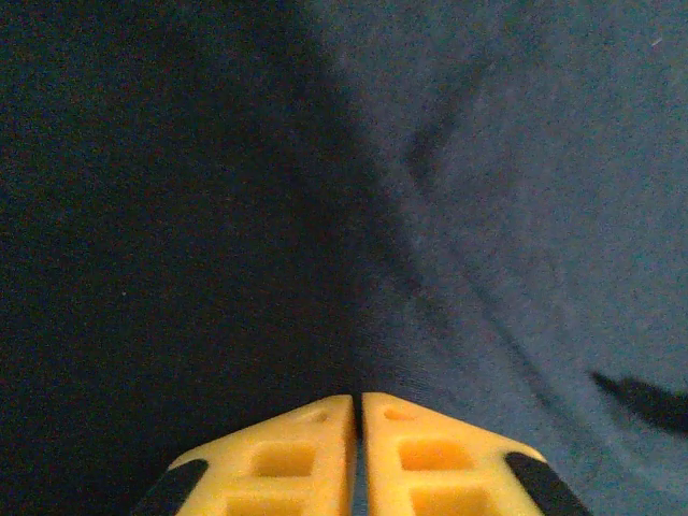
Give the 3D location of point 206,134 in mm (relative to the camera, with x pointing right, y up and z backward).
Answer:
(-24, 21, -72)

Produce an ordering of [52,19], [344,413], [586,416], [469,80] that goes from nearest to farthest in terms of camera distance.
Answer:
[52,19] → [344,413] → [469,80] → [586,416]

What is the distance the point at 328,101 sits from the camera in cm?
8.3

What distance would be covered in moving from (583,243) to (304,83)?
0.107 metres

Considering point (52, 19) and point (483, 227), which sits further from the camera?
point (483, 227)

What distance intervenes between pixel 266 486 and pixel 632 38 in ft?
0.577

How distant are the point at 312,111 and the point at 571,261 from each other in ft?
0.325

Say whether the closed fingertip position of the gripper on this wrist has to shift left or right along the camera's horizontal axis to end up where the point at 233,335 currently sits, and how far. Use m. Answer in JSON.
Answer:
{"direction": "left", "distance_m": 0.023}

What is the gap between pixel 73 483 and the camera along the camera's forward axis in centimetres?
6.7

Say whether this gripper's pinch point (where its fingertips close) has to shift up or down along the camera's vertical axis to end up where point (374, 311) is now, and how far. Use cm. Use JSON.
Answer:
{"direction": "up", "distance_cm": 2.2}

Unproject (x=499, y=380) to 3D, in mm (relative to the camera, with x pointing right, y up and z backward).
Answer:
(44, -35, -121)

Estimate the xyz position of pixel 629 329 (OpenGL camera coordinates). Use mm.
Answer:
(106, -27, -156)

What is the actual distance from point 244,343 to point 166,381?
0.015 m

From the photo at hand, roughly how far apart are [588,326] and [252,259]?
0.394ft

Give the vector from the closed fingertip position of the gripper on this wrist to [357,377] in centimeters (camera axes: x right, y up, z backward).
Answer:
(0.0, 0.7, -0.2)

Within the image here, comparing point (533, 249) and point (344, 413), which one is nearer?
point (344, 413)

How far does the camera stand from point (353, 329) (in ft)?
0.306

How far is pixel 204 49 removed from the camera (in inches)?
2.76

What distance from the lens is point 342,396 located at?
8.8 centimetres

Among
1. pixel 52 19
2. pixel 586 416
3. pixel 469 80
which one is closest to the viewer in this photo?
pixel 52 19

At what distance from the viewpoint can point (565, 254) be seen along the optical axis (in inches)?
5.20

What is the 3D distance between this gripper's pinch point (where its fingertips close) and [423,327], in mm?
26

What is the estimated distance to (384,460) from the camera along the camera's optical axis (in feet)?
0.209

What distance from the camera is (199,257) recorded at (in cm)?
7.3

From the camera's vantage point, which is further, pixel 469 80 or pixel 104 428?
pixel 469 80

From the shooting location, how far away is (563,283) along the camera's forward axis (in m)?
0.132

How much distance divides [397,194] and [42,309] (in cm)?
6.8
